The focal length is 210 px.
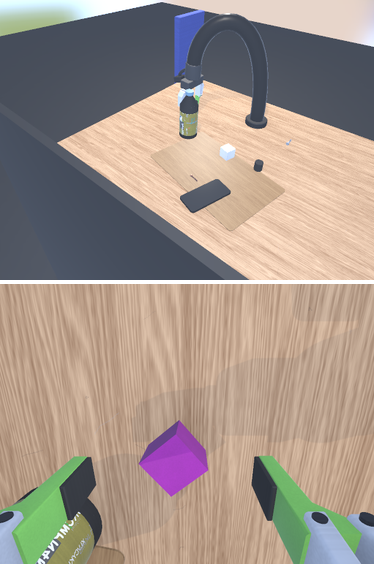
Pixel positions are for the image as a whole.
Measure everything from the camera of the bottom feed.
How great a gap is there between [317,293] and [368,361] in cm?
5.4

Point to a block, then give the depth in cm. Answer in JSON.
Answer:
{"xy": [174, 459], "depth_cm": 12.6}

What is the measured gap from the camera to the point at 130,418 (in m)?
0.151

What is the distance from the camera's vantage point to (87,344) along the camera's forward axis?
13.7cm

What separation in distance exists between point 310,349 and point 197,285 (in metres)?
0.079

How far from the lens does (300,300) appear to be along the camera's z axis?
126 mm

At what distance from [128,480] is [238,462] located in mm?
85

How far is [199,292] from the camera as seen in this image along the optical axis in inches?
4.98

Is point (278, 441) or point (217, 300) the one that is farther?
point (278, 441)

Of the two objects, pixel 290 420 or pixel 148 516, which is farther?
pixel 148 516

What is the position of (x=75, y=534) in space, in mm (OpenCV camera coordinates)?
(-75, 74, 143)

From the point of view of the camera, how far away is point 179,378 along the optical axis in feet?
0.465

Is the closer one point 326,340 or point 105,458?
point 326,340

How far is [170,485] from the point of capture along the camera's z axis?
0.432ft

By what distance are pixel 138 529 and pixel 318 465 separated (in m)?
0.151

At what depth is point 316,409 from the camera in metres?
0.145

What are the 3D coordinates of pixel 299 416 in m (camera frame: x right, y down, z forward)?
(0.077, -0.005, 0.147)

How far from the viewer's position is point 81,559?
0.145 meters
